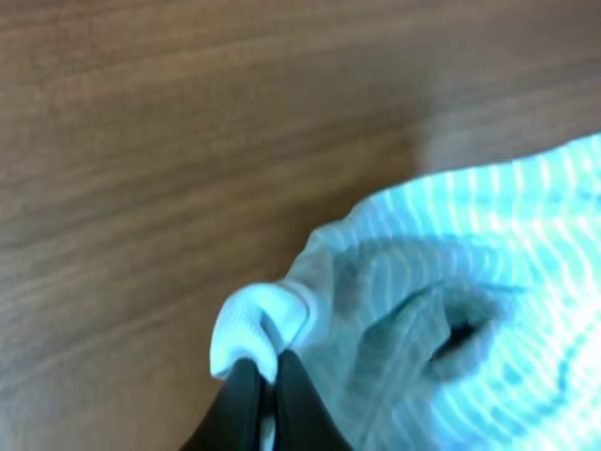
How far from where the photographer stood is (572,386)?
0.197 metres

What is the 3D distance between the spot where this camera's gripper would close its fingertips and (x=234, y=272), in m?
0.085

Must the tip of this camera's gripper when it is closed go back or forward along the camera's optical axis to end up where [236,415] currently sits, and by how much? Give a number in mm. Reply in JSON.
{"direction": "back", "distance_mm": 31}

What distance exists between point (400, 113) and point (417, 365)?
130mm

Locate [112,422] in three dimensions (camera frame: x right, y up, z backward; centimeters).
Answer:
(-7.1, -7.5, -14.8)

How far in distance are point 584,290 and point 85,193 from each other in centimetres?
23.4

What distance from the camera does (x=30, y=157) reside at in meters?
0.156

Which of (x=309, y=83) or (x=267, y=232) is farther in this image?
(x=309, y=83)

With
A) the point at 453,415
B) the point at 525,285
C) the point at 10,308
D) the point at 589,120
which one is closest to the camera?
the point at 10,308

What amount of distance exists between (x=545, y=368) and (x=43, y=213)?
0.232 meters

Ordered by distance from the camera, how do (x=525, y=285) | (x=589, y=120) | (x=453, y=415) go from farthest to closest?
1. (x=589, y=120)
2. (x=525, y=285)
3. (x=453, y=415)

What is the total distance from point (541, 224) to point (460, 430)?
103mm

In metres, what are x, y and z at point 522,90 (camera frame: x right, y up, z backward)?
(0.138, 0.084, -0.261)

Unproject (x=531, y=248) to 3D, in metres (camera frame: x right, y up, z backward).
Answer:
(0.111, -0.011, -0.203)

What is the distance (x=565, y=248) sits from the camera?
0.204 meters

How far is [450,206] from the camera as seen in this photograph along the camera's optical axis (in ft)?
0.646

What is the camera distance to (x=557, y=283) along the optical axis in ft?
0.671

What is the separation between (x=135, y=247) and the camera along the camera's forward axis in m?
0.163

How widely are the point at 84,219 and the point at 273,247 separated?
80mm

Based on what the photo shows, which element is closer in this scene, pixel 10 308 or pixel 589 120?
pixel 10 308

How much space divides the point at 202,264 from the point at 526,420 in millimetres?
161

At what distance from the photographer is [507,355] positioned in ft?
0.629

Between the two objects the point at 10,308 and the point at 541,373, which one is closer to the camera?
the point at 10,308

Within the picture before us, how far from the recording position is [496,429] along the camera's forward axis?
0.601 ft

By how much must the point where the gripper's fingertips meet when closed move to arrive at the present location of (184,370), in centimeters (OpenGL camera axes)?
(-3.9, -2.4, -6.6)

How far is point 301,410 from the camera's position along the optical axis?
0.214ft

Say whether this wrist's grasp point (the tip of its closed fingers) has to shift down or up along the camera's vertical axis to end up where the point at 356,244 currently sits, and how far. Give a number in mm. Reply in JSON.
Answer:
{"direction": "up", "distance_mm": 25}
